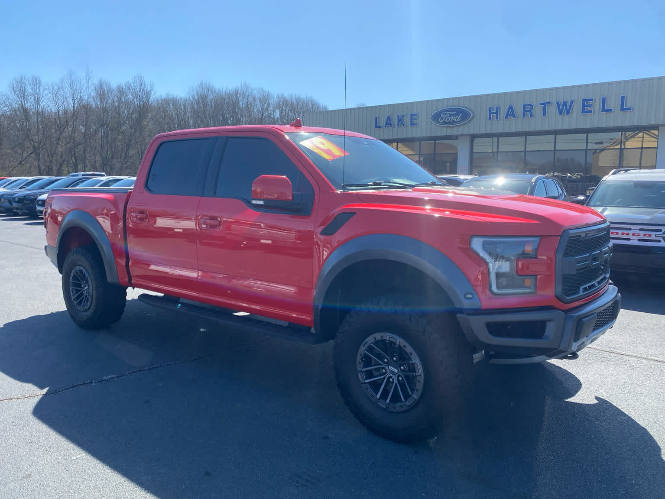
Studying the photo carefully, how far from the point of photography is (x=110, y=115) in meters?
54.6

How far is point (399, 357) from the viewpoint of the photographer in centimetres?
336

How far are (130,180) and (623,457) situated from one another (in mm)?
15421

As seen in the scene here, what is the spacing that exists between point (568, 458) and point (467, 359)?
83 cm

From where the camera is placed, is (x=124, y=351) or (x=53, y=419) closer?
(x=53, y=419)

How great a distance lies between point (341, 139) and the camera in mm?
4570

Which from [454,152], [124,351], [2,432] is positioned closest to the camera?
[2,432]

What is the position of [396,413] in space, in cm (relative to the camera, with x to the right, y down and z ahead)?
(39, 101, 335)

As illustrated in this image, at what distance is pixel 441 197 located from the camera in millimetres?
3500

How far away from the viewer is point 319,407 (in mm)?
3906

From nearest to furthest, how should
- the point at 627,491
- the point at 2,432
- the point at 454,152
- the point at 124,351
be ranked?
the point at 627,491, the point at 2,432, the point at 124,351, the point at 454,152

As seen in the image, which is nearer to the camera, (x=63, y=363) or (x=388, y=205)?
(x=388, y=205)

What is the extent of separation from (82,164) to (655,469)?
6025 cm

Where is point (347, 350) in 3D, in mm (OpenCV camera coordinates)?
(96, 654, 3537)

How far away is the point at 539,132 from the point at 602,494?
80.3 feet

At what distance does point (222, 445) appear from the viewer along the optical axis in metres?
3.32

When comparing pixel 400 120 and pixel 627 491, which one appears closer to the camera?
pixel 627 491

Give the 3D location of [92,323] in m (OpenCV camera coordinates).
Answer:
(-2.45, 0.76, 5.58)

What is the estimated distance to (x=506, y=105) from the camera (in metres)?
24.8

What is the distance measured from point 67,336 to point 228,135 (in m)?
2.76

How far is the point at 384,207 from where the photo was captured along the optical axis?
346 cm

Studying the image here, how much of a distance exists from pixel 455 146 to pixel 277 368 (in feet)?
81.3

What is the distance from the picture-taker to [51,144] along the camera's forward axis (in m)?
53.6
